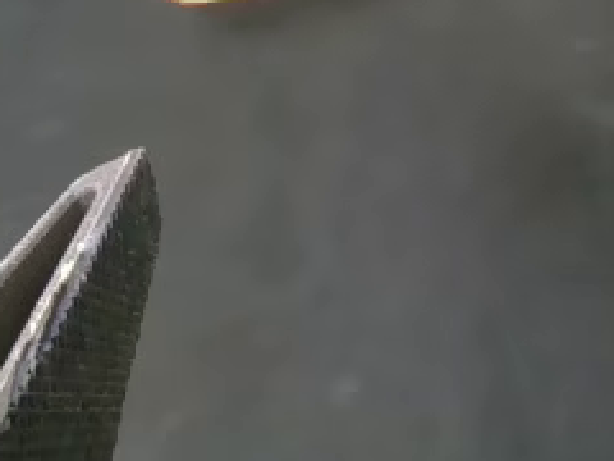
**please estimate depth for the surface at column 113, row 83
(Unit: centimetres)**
The surface at column 113, row 83 sits about 42.2 centimetres away.

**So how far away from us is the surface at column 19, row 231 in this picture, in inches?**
The camera is 16.1 inches from the surface at column 19, row 231.

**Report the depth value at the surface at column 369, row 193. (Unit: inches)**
About 14.4 inches from the camera.

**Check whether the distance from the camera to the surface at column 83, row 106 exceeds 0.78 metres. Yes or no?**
no

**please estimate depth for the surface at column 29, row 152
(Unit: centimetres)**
The surface at column 29, row 152 sits about 42.3 centimetres away.

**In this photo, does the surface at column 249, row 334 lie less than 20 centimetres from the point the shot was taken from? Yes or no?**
no

